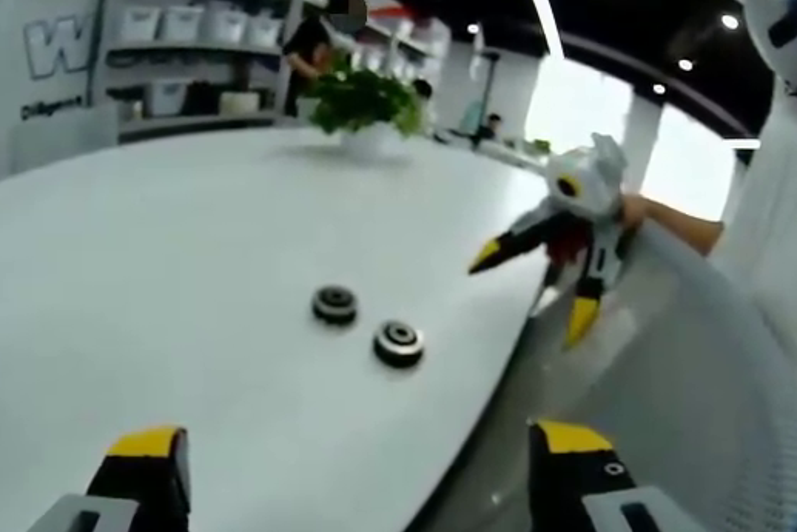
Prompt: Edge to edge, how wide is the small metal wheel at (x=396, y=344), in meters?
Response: 0.043 meters

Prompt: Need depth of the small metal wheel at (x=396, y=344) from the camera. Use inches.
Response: 10.4 inches

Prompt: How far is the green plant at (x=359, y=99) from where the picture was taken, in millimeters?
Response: 799 millimeters

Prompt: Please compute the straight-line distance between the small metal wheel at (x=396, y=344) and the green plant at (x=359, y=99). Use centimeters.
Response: 75.8 centimeters

